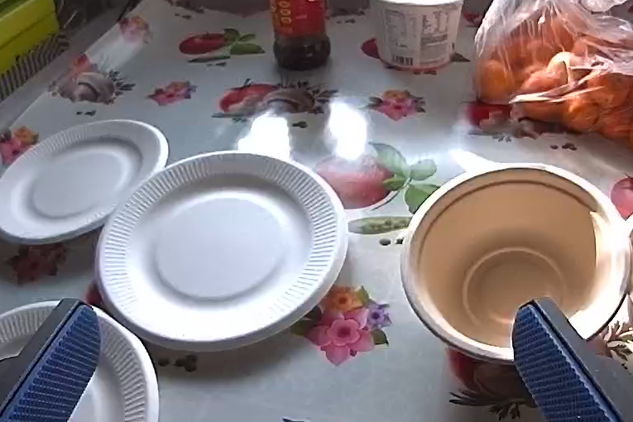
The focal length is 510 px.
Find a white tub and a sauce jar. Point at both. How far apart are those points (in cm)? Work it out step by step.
White tub: at (416, 18), depth ≈ 49.5 cm
Sauce jar: at (298, 6), depth ≈ 52.0 cm
Difference in the image plane ≈ 12.2 cm
Depth difference = 52.0 − 49.5 = 2.5 cm
Distance = √(difference in the image plane² + depth difference²) = √(12.2² + 2.5²) = 12.5 cm
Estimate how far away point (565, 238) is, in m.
0.284
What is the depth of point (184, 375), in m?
0.274
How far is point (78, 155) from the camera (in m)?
0.464
